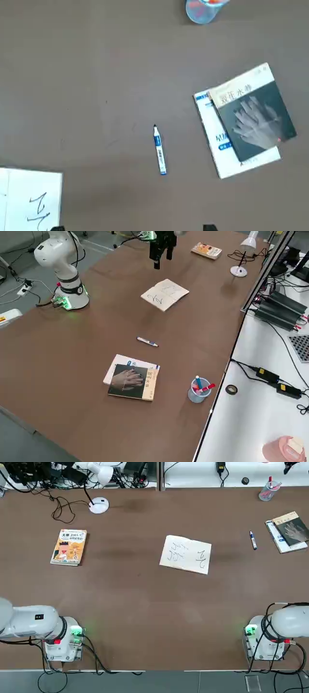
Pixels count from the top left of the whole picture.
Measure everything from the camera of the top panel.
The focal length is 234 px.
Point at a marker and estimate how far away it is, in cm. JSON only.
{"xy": [159, 150], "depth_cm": 62.3}
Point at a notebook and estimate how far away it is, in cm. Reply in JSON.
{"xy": [6, 204], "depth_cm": 61.7}
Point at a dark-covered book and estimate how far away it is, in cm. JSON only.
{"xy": [257, 120], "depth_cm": 60.1}
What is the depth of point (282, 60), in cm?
61.8
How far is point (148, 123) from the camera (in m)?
0.62
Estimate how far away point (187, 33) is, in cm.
60.7
